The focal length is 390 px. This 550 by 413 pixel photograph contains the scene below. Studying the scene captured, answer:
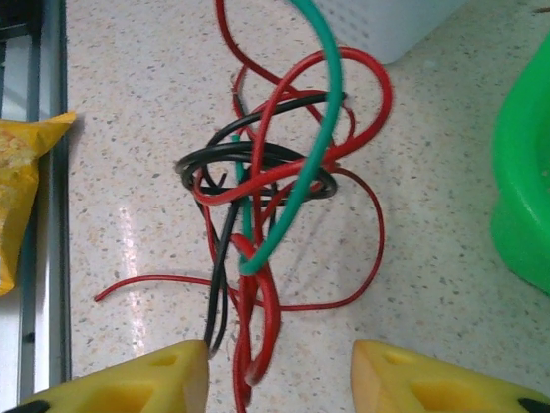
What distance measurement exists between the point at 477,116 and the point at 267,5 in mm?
194

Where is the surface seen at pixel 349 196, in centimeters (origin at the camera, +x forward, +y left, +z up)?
(26.1, -4.9, 0.7)

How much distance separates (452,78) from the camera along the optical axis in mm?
296

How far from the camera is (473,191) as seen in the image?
258 millimetres

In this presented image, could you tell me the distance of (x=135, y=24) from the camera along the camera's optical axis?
13.22 inches

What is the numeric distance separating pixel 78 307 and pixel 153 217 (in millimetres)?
72

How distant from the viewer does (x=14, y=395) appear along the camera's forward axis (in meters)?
0.221

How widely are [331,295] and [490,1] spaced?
28.2cm

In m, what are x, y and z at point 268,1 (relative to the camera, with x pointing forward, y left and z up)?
(0.338, 0.006, 0.176)

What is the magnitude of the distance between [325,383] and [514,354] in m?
0.108

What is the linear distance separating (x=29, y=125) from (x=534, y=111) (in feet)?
0.977

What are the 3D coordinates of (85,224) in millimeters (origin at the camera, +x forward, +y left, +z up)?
(262, 128, -13)

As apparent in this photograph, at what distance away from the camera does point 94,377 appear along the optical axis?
0.072 meters

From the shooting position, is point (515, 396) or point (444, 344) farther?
point (444, 344)

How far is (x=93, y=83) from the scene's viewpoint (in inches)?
12.29

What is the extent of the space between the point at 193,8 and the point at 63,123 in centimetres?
15.1

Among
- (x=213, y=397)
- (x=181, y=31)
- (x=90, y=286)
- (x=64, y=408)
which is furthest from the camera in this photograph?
(x=181, y=31)

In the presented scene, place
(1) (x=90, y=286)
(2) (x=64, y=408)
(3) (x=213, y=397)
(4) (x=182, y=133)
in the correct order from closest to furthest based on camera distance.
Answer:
(2) (x=64, y=408)
(3) (x=213, y=397)
(1) (x=90, y=286)
(4) (x=182, y=133)

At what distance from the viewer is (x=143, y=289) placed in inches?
9.54

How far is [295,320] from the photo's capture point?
23.0 centimetres

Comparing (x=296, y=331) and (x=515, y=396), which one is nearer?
(x=515, y=396)

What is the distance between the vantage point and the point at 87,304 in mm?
240

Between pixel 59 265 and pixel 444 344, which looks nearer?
pixel 444 344
